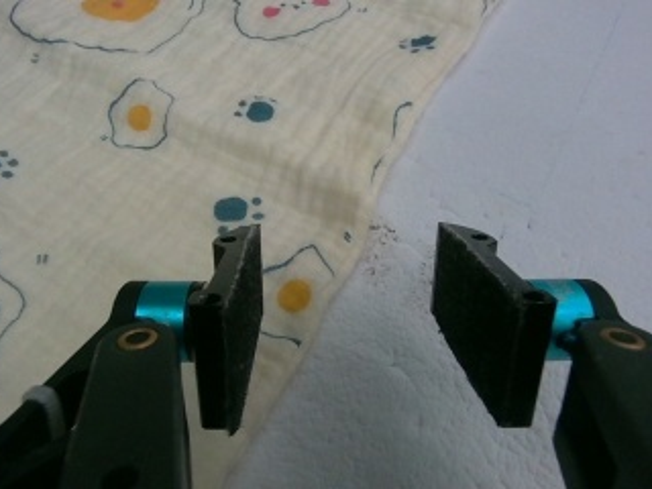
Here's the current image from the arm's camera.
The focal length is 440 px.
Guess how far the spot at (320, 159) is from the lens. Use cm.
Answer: 15.7
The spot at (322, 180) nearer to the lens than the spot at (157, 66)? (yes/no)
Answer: yes
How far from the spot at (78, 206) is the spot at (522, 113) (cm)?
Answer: 16.4
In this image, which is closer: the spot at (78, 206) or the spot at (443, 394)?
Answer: spot at (443, 394)
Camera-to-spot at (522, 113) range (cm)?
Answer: 17.2
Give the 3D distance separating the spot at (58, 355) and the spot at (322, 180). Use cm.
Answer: 9.6
